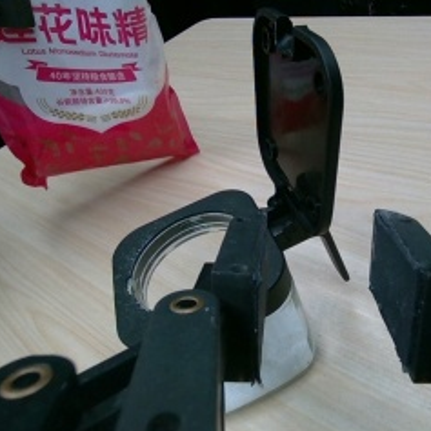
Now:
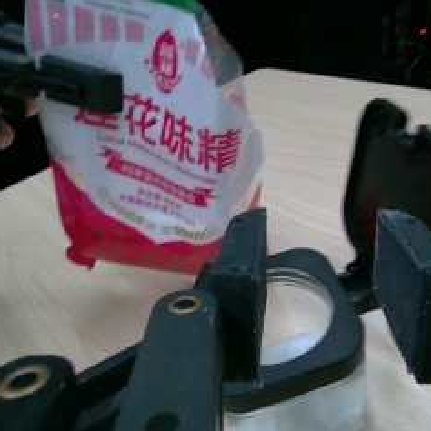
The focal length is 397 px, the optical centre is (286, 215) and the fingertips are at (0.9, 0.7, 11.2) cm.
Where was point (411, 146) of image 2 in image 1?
[292, 52]
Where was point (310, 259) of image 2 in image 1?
[235, 200]
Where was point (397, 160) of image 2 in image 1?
[290, 75]
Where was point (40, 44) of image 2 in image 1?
out of view
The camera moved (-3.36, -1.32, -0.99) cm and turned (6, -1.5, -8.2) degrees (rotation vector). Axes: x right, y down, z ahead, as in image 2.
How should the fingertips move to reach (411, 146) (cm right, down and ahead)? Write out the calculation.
In image 1: (292, 52)
Lens distortion: small
With the camera's turn undone = (292, 52) rotated by (-6, 1.5, 8.2) degrees = (321, 102)
Parallax in x = 321 − 411 = -90 px
Pixels from centre = 321 − 286 = 35 px
Depth = (focal length × move right − pixels from centre × move ahead) / parallax = (397 × (-3.36) − 35 × (-0.99)) / (-90) = (-1333.92 − (-34.65)) / (-90) = -1299.27 / (-90) = 14.4 cm
Right of the camera = (x − centre x) × depth / focal length = (411 − 286) × 14.4 / 397 = 4.5 cm
Down from the camera = (y − centre y) × depth / focal length = (146 − 215) × 14.4 / 397 = -2.5 cm
From the fingertips = (right, down, depth) − fingertips = (4.5, -2.5, 14.4) − (0.9, 0.7, 11.2) = (3.6, -3.2, 3.2) cm
Between the fingers? no
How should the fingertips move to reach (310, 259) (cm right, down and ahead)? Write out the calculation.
In image 1: (235, 200)
Lens distortion: small
With the camera's turn undone = (235, 200) rotated by (-6, 1.5, 8.2) degrees = (245, 235)
Parallax in x = 245 − 310 = -65 px
Pixels from centre = 245 − 286 = -41 px
Depth = (focal length × move right − pixels from centre × move ahead) / parallax = (397 × (-3.36) − (-41) × (-0.99)) / (-65) = (-1333.92 − 40.59) / (-65) = -1374.51 / (-65) = 21.1 cm
Right of the camera = (x − centre x) × depth / focal length = (310 − 286) × 21.1 / 397 = 1.3 cm
Down from the camera = (y − centre y) × depth / focal length = (259 − 215) × 21.1 / 397 = 2.3 cm
From the fingertips = (right, down, depth) − fingertips = (1.3, 2.3, 21.1) − (0.9, 0.7, 11.2) = (0.4, 1.6, 9.9) cm
Between the fingers? no
